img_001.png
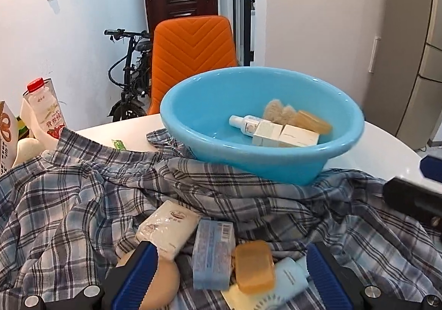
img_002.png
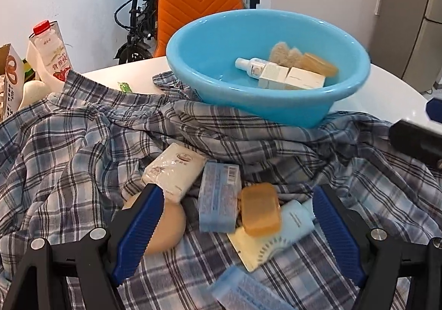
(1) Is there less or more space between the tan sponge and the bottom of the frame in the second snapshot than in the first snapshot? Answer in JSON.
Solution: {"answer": "more"}
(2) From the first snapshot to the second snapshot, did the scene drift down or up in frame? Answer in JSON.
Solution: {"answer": "up"}
